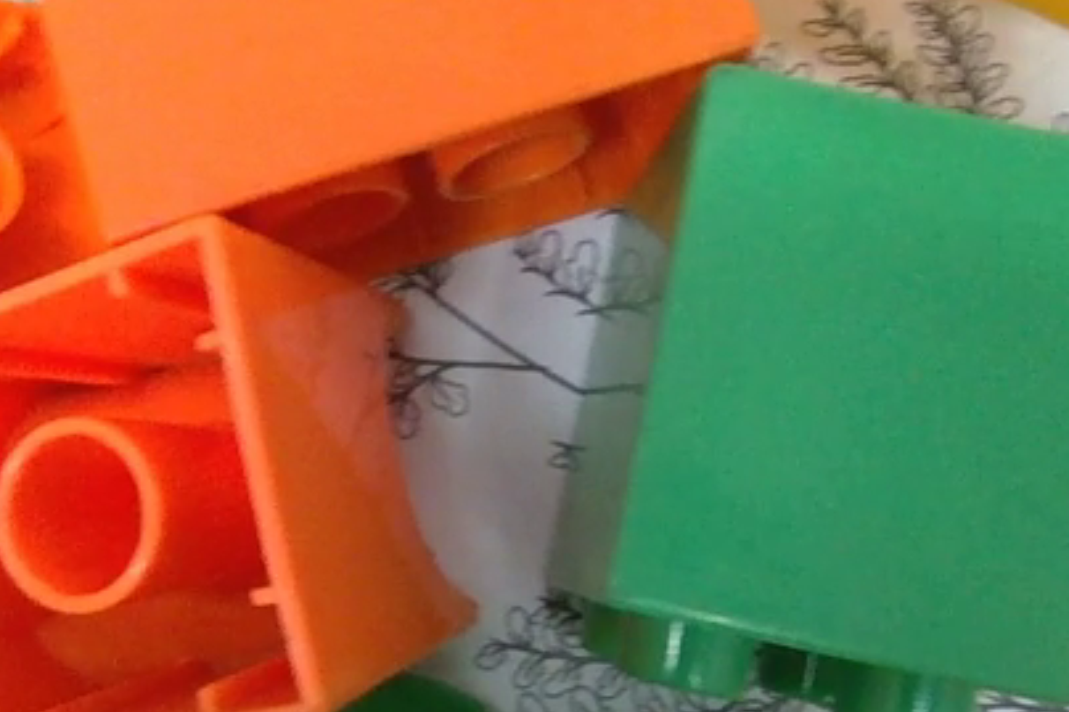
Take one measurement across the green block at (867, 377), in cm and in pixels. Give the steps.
Physical size ≈ 4.3 cm
Opposite edges: (799, 696), (925, 106)
Size in pixels = √((925 − 799)² + (696 − 106)²) = 603 px
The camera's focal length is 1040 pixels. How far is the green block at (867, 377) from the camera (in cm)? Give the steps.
Depth = focal length × physical size ÷ size in pixels = 1040 × 4.3 ÷ 603 = 7.4 cm
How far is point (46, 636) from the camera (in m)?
0.08
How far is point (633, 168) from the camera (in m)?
0.09
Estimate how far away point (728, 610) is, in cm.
6.7
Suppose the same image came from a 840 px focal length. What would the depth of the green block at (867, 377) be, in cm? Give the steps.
Depth = focal length × physical size ÷ size in pixels = 840 × 4.3 ÷ 603 = 6.0 cm
